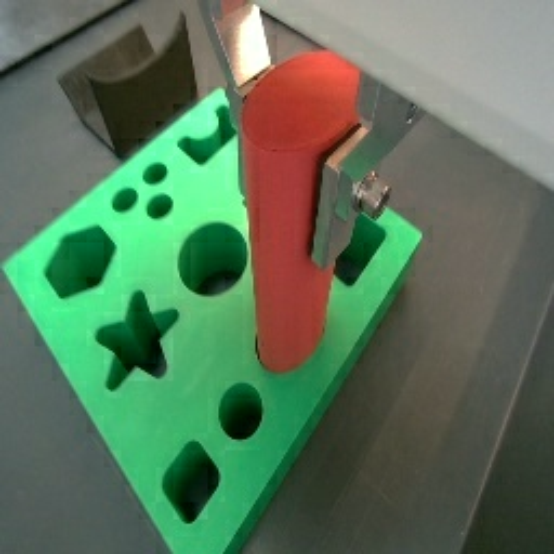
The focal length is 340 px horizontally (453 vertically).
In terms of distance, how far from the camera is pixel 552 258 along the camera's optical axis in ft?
1.015

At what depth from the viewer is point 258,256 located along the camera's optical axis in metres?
0.160

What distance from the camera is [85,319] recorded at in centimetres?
23.0

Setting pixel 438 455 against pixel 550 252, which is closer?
pixel 438 455

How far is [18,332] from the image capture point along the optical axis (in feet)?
0.926

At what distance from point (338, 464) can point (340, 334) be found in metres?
0.070

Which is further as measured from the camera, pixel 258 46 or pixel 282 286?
pixel 282 286

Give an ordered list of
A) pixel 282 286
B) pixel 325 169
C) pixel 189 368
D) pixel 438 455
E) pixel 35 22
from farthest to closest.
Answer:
pixel 35 22 → pixel 438 455 → pixel 189 368 → pixel 282 286 → pixel 325 169

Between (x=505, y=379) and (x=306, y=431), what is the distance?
166 mm

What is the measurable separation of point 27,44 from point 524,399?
653 millimetres

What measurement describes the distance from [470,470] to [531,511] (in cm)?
4.8

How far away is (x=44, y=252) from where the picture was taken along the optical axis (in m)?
0.256

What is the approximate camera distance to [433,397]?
10.02 inches

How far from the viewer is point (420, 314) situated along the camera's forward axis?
28.5 cm

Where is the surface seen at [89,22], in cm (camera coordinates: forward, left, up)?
(51.0, 27.5, 29.3)

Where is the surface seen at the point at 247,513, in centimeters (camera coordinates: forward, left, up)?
(17.8, 1.2, -9.3)

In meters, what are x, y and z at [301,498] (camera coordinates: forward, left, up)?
(0.225, -0.021, -0.110)

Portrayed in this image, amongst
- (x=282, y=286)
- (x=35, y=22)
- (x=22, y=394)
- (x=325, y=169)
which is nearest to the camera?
(x=325, y=169)

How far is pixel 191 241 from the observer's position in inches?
10.45

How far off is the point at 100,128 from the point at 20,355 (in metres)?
0.213

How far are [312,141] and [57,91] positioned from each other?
45.7 centimetres

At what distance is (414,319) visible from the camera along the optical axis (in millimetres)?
284

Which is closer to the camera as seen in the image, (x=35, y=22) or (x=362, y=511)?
(x=362, y=511)
